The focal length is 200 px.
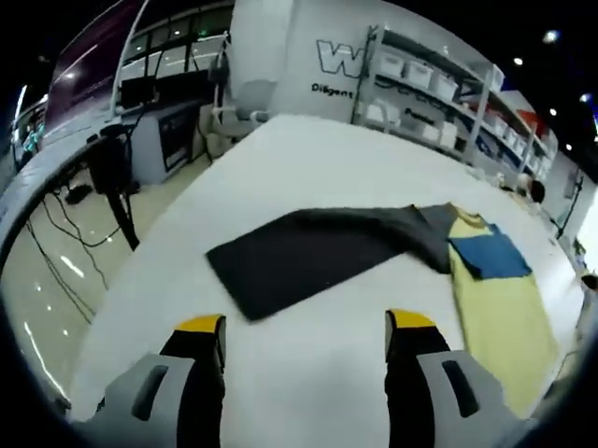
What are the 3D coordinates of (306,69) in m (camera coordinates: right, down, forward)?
(0.031, -1.901, 1.911)

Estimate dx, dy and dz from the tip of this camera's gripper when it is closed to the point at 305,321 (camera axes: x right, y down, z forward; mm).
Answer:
(4, 29, 22)

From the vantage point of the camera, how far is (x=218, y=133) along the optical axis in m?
1.666

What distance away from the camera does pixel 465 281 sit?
190mm

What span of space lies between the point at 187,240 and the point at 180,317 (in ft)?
0.303

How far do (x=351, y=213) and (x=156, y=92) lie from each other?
366.1 cm

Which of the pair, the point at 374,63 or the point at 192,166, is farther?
the point at 192,166

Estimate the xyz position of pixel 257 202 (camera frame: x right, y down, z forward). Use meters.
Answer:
(-0.062, -0.029, 0.264)

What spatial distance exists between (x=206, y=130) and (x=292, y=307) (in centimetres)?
226.6

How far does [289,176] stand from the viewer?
33.4cm

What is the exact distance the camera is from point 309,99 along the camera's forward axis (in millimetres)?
2161

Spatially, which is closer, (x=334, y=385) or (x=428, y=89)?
(x=334, y=385)

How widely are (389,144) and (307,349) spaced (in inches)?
30.92

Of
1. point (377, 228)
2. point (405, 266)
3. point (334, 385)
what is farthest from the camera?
point (377, 228)

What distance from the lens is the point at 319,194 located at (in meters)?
0.301

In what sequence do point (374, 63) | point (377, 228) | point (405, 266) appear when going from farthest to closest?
point (374, 63) → point (377, 228) → point (405, 266)

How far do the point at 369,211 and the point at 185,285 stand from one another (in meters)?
0.237

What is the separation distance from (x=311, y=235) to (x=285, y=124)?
60.0cm

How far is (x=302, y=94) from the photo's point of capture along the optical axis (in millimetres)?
2126

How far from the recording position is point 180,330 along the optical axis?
75mm

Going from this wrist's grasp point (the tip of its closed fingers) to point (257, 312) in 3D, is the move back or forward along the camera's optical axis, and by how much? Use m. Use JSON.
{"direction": "forward", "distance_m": 0.020}

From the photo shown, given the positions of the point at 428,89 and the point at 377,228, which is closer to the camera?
the point at 377,228

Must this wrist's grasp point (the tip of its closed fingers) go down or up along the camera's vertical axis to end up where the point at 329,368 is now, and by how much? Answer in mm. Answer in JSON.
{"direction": "down", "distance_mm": 56}

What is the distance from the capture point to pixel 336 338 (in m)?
0.137

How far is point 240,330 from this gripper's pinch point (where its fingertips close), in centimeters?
5.6

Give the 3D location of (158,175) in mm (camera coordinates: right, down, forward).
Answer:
(-1389, -456, 1491)

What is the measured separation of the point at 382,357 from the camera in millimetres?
125
